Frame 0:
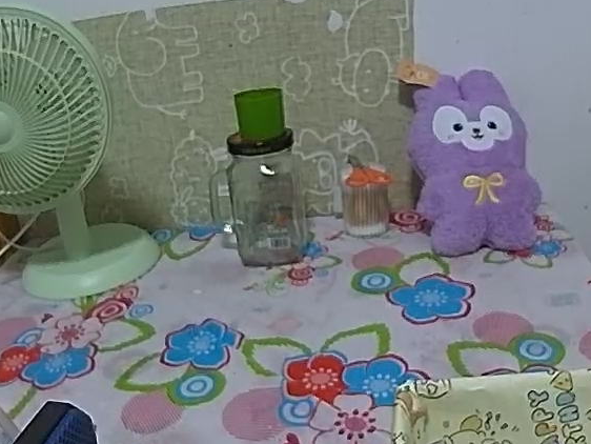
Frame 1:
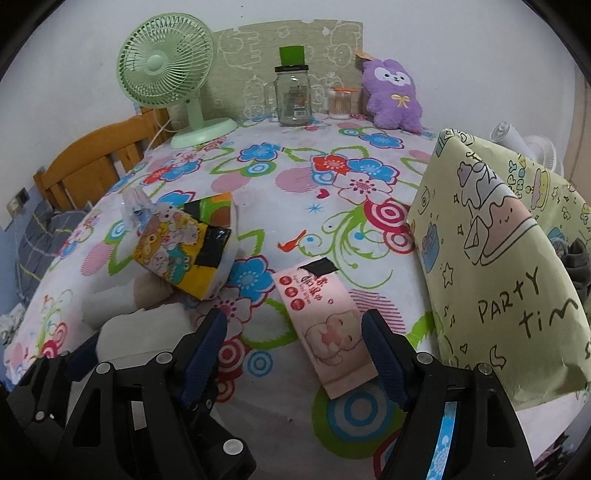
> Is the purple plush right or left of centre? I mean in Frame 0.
right
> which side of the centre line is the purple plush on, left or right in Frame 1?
right
